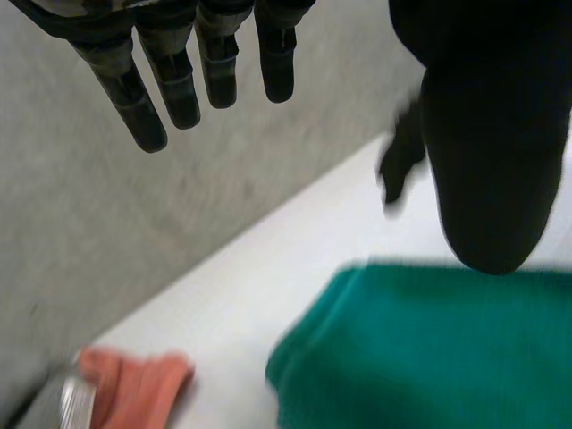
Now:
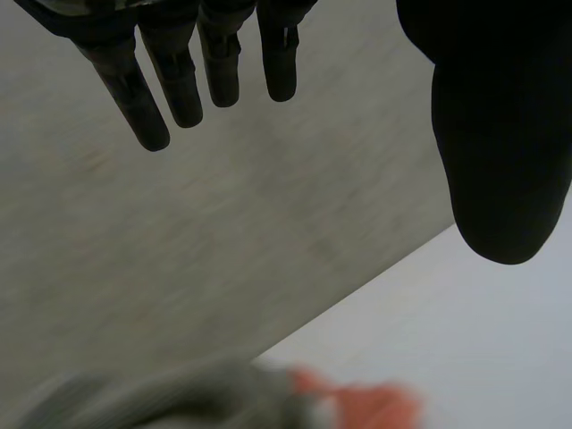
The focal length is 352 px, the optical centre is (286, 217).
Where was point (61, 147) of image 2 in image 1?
out of view
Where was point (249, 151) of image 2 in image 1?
[66, 125]
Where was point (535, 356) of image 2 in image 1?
[305, 311]
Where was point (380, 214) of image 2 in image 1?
[225, 185]
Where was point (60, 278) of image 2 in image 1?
out of view
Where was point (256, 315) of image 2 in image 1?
[91, 298]
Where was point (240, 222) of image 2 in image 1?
[62, 203]
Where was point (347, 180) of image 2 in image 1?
[186, 153]
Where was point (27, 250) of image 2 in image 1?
out of view
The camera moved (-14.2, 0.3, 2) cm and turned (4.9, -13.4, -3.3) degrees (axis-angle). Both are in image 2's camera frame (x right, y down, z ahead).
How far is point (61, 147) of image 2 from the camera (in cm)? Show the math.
Same point in image 1: out of view, so can't triangulate
Depth by eye ≈ 51.7 cm
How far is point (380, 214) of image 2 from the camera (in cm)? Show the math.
Same point in image 1: (225, 185)
Lens distortion: small
With the camera's turn undone = (225, 185) rotated by (-4.9, 13.4, 3.3) degrees = (309, 214)
Shift in x = 309 − 380 = -71 px
Pixels from centre = 309 − 286 = 23 px
Depth = (focal length × move right − pixels from centre × move ahead) ÷ shift = (352 × (-14.2) − 23 × 2) ÷ (-71) = (-4998.4 − 46) ÷ (-71) = -5044.4 ÷ (-71) = 71.0 cm
